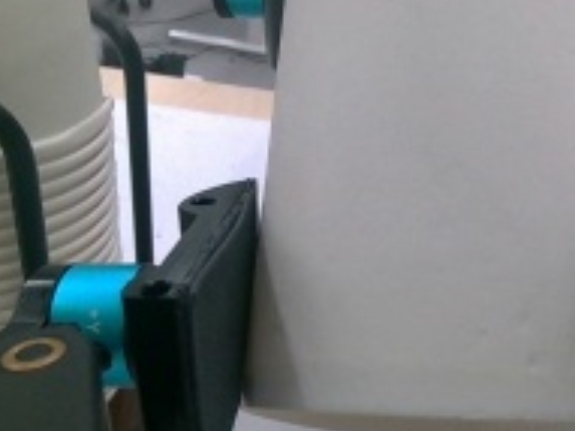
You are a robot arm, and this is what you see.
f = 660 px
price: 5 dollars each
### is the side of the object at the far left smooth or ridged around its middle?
ridged

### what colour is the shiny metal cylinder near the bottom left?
bright turquoise blue

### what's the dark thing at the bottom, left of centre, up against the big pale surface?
a gripper finger pad

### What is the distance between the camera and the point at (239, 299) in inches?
3.7in

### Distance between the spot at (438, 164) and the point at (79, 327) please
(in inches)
2.0in

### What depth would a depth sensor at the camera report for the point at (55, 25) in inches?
6.6in

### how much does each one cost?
each one costs 5 dollars.

